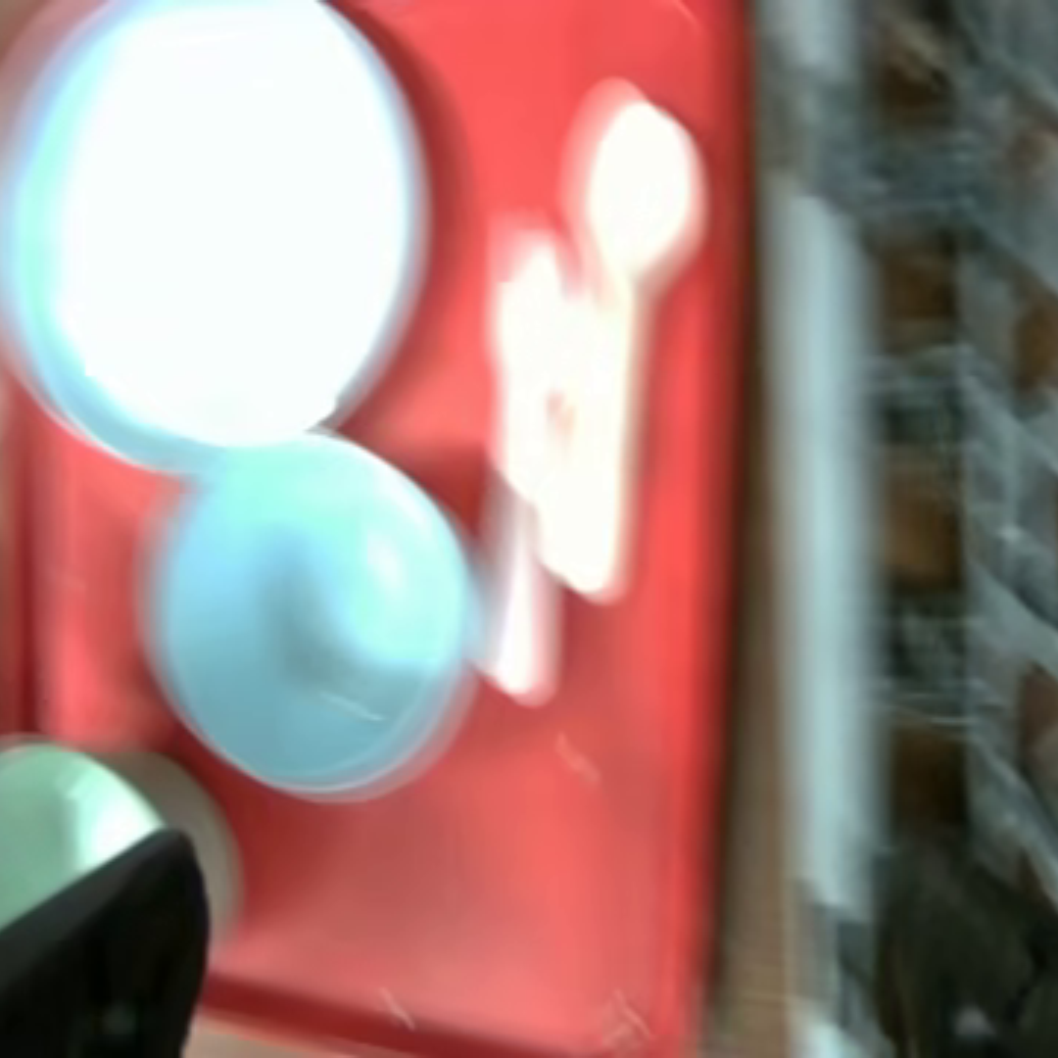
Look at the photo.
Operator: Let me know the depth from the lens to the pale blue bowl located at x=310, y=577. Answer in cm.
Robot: 36.2
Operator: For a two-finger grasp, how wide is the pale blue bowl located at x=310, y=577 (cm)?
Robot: 11.8
